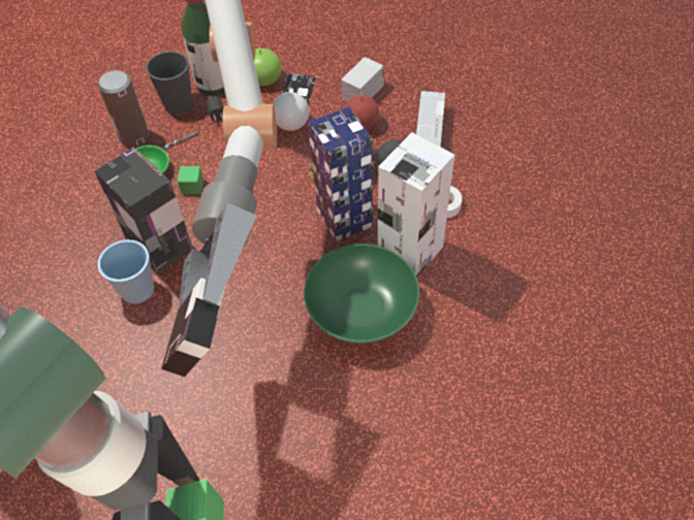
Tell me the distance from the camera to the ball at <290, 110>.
~1.29 m
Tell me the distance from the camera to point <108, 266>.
~1.12 m
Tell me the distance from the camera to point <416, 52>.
~1.46 m
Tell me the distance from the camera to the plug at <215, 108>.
~1.34 m
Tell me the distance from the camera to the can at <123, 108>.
~1.26 m
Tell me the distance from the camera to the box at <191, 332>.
~0.79 m
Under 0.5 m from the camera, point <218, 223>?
no
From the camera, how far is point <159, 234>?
~1.12 m
